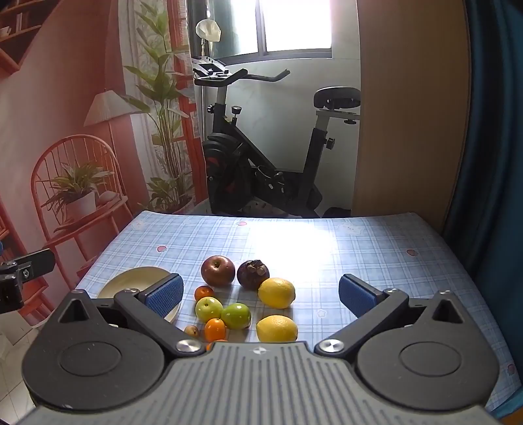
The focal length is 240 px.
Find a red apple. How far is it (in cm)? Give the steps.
Position in the image: (218, 270)
Edges: (200, 271), (235, 271)
Apparent size = 235 - 200 = 35 px
Physical size ≈ 6.6 cm
Depth = focal length × physical size / apparent size = 240 × 6.6 / 35 = 45.3 cm
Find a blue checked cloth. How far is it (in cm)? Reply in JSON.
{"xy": [391, 251], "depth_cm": 50.6}
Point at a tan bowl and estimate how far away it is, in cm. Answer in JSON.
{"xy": [140, 278], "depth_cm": 47.7}
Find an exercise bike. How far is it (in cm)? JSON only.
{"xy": [240, 174], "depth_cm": 138.8}
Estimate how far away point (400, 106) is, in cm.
53.3
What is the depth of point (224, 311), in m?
0.375
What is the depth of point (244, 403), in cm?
3.8
